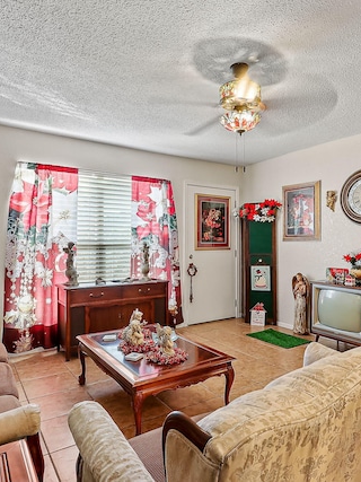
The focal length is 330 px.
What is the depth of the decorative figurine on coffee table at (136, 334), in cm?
255.3
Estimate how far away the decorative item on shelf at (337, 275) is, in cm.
379.1
